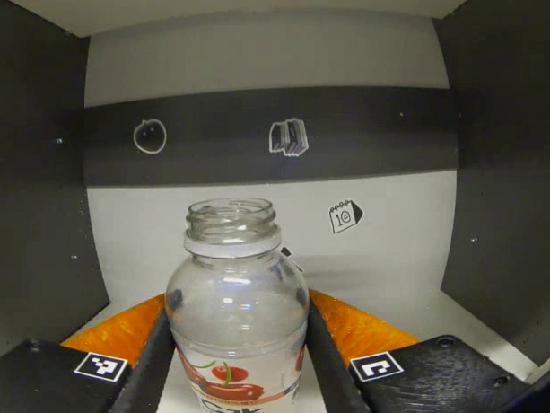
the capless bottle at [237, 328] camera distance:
10.2cm.
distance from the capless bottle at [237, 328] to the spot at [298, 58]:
29.6cm.
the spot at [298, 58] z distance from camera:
27.8cm.
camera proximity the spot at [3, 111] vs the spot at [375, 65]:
The spot at [3, 111].
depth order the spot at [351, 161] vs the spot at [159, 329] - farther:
The spot at [351, 161].
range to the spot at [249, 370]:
10.5cm.
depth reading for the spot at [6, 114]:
15.9cm.
